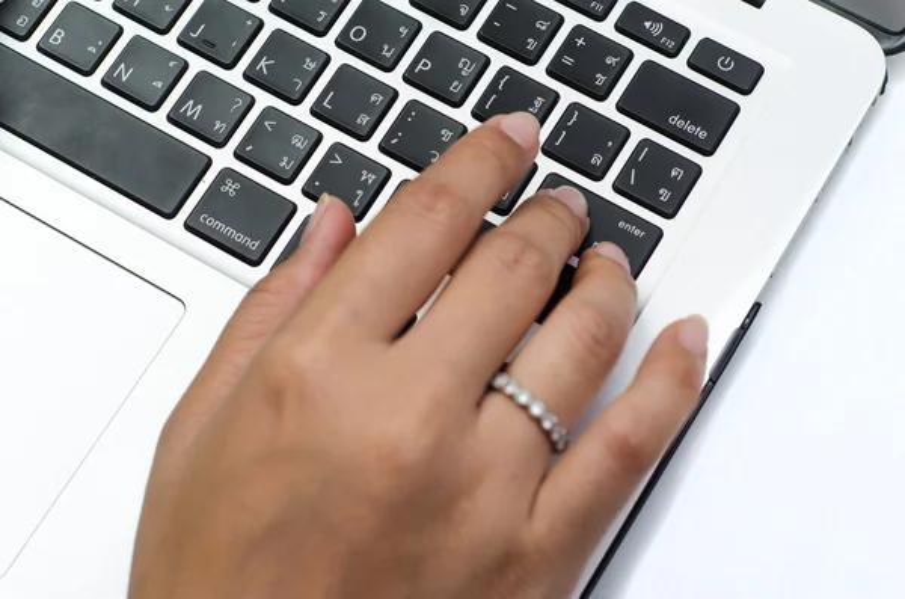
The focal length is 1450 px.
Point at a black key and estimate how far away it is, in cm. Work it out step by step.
Pixel: (679, 107)
Opposite edges: (629, 85), (727, 130)
Size in the image = √((727 - 629)² + (130 - 85)²) = 108 px
True size ≈ 2.6 cm
Depth = focal length × true size / size in the image = 1450 × 2.6 / 108 = 34.9 cm
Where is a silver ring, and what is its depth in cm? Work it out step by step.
Pixel: (533, 409)
Opposite edges: (496, 373), (567, 445)
Size in the image = √((567 - 496)² + (445 - 373)²) = 101 px
True size ≈ 2.2 cm
Depth = focal length × true size / size in the image = 1450 × 2.2 / 101 = 31.6 cm
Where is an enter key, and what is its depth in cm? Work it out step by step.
Pixel: (614, 227)
Opposite edges: (548, 177), (652, 254)
Size in the image = √((652 - 548)² + (254 - 177)²) = 129 px
True size ≈ 3.0 cm
Depth = focal length × true size / size in the image = 1450 × 3.0 / 129 = 33.7 cm
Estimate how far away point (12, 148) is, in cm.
35.5
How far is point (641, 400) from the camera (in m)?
0.318
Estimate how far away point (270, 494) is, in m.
0.302
